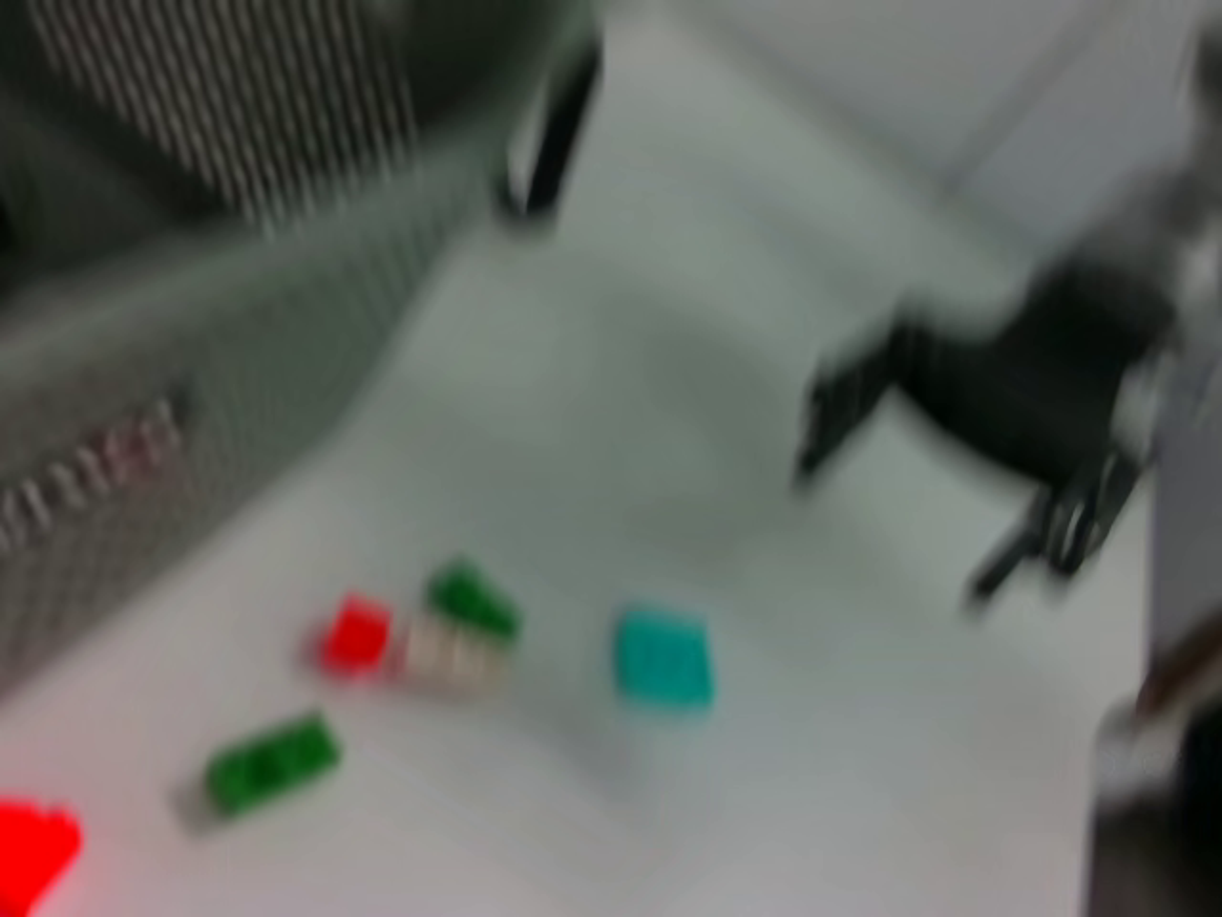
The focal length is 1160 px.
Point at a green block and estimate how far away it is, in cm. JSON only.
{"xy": [291, 755], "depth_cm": 31.4}
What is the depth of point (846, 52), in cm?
84.6
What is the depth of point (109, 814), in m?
0.29
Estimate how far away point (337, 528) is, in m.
0.39
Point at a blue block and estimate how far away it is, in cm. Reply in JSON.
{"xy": [663, 667], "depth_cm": 39.9}
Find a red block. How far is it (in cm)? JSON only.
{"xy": [358, 639], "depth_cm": 34.7}
